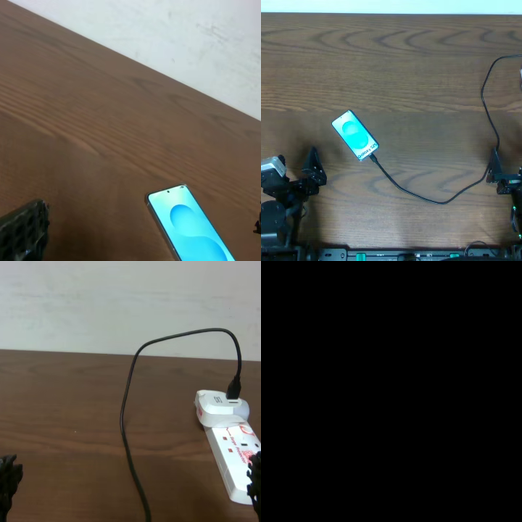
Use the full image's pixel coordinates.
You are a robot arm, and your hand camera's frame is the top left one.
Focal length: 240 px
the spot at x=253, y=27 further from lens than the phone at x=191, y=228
yes
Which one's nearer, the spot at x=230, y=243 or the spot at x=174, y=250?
spot at x=174, y=250
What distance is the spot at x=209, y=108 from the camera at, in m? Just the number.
0.554
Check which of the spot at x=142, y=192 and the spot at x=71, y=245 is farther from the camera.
spot at x=142, y=192
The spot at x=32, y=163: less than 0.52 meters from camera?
yes
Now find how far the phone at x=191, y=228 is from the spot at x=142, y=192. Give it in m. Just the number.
0.073
